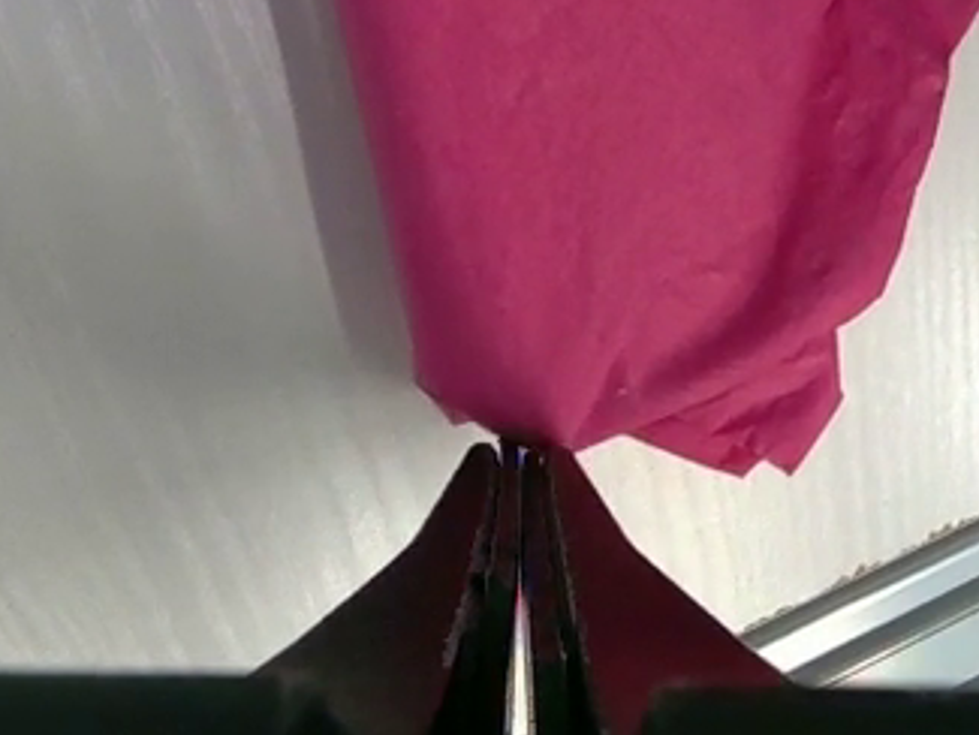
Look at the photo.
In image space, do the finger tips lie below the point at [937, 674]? No.
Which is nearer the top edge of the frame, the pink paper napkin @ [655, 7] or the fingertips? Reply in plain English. The pink paper napkin @ [655, 7] is closer to the top edge than the fingertips.
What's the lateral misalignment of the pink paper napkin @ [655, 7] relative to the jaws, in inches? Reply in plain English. The side-to-side move that centers the gripper on the pink paper napkin @ [655, 7] is 0.6in right.
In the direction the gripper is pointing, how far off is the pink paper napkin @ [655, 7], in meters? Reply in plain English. Moving straight along its axis, the tool tip reaches the level of the pink paper napkin @ [655, 7] after 0.027m.
